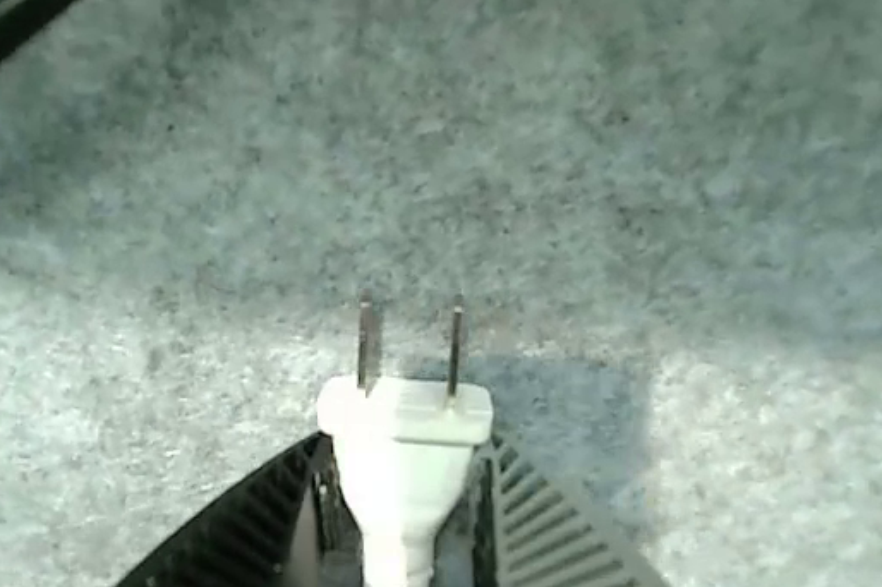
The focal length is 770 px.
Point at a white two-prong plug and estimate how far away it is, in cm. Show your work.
Position in the image: (400, 457)
Edge pixels: (323, 432), (465, 483)
Apparent size = √((465 - 323)² + (483 - 432)²) = 151 px
True size ≈ 2.2 cm
Depth = focal length × true size / apparent size = 770 × 2.2 / 151 = 11.2 cm
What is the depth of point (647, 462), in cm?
11.5
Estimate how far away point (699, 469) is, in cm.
11.6
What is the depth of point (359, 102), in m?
0.097
